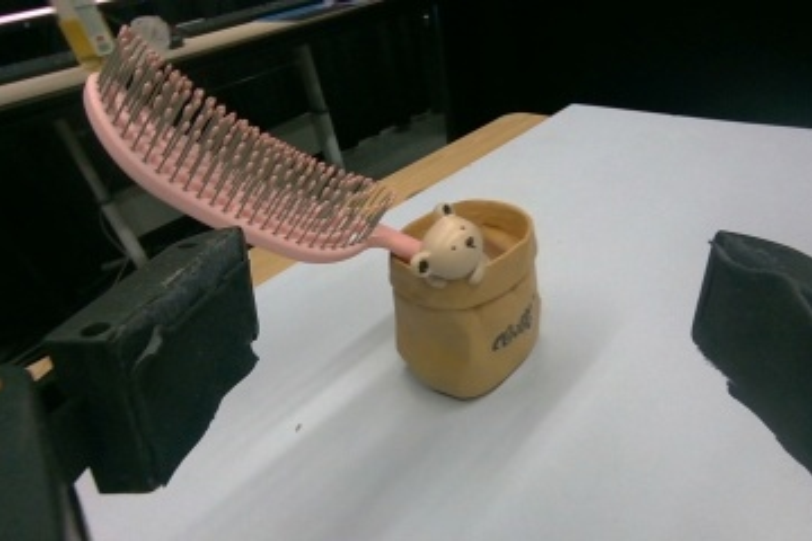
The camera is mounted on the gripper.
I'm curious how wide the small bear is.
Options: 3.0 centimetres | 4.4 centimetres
3.0 centimetres
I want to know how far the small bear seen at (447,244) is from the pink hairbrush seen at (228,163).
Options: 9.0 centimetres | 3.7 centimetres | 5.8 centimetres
9.0 centimetres
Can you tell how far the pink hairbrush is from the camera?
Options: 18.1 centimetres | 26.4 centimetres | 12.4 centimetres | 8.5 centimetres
18.1 centimetres
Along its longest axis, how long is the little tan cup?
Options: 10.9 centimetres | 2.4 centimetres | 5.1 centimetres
10.9 centimetres
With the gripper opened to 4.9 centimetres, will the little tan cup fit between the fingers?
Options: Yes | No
No
